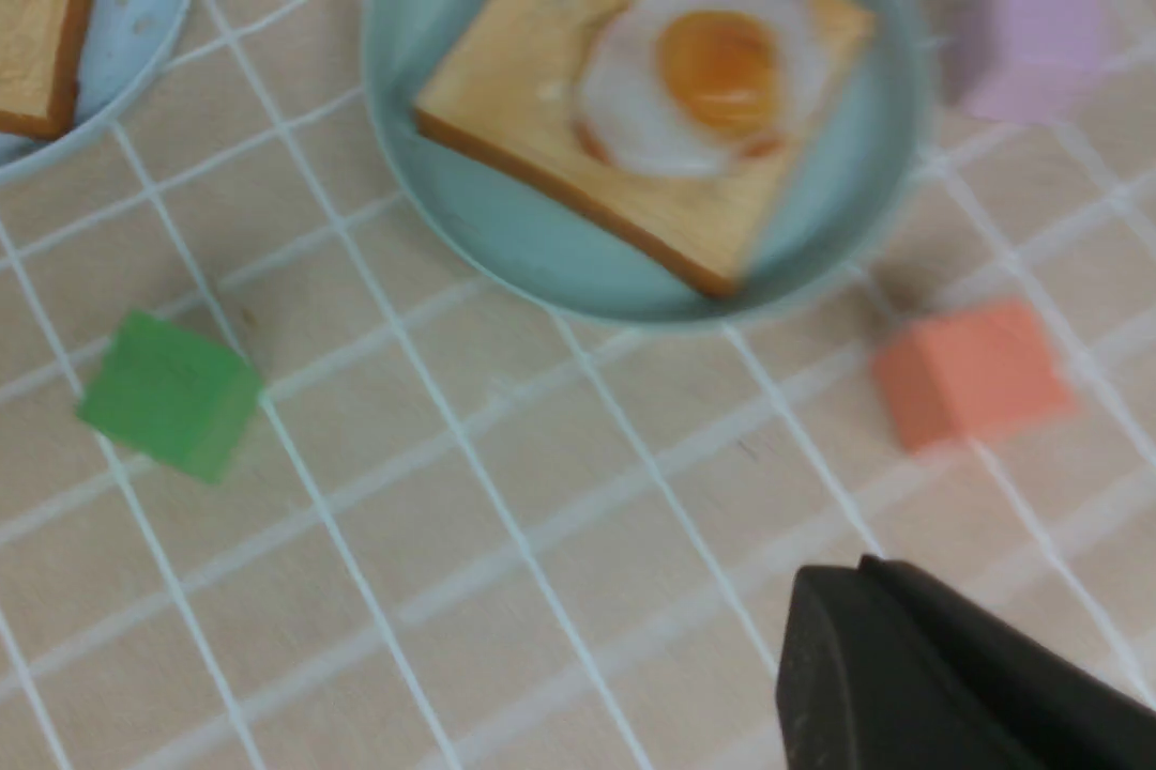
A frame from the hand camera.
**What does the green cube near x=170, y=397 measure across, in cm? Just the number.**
4.6

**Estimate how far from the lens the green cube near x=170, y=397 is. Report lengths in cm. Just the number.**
27.7

